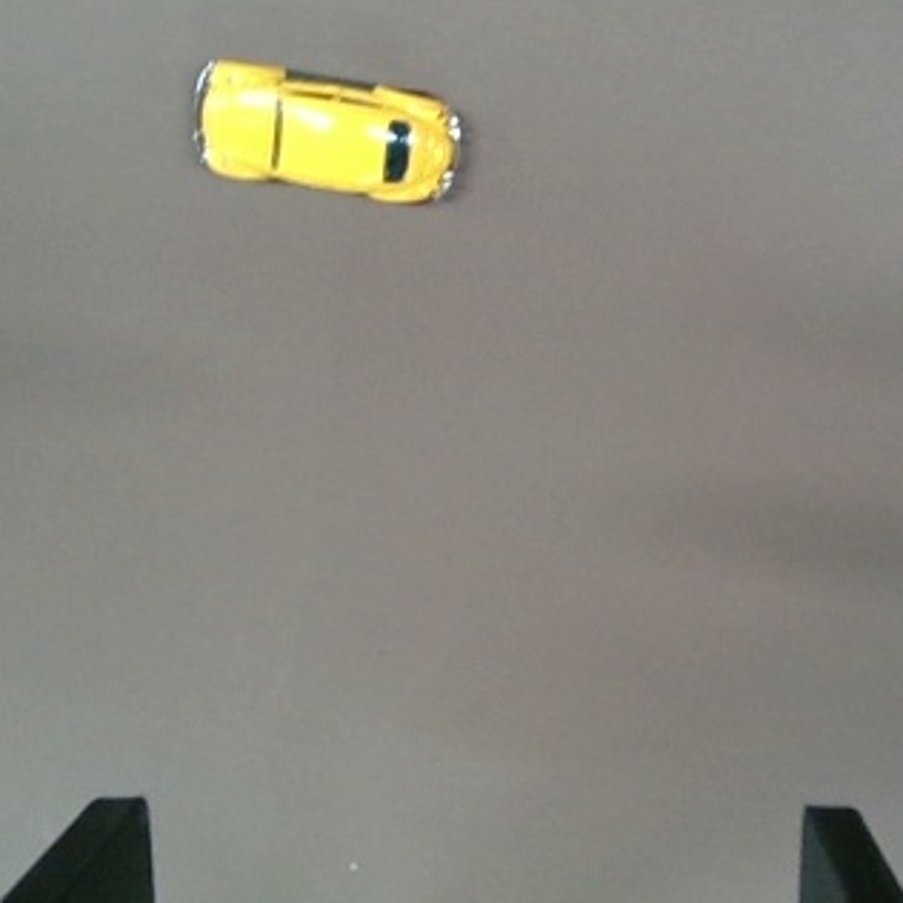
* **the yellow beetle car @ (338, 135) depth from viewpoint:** 449 millimetres
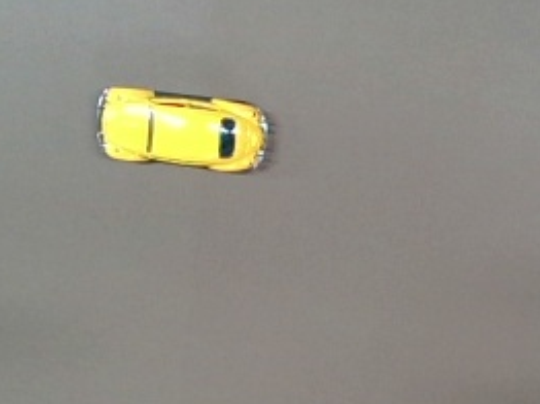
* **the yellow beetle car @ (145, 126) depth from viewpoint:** 511 millimetres
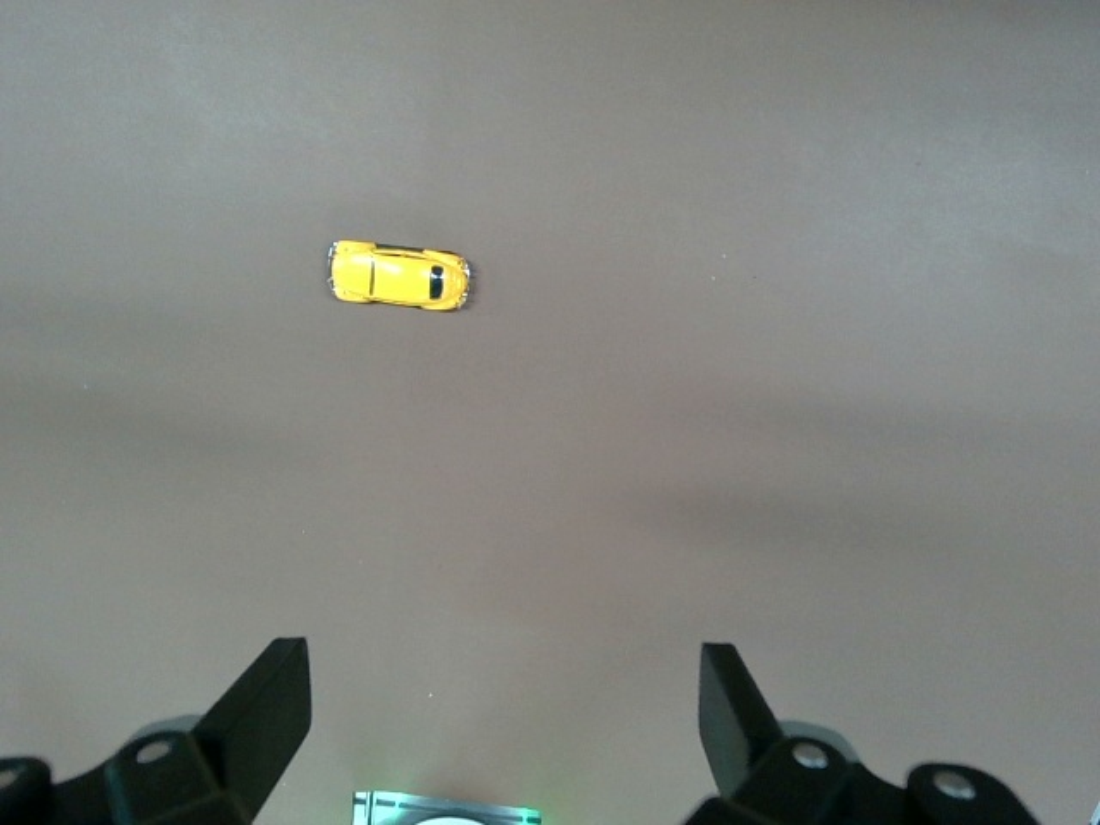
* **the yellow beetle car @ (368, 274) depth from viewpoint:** 511 millimetres
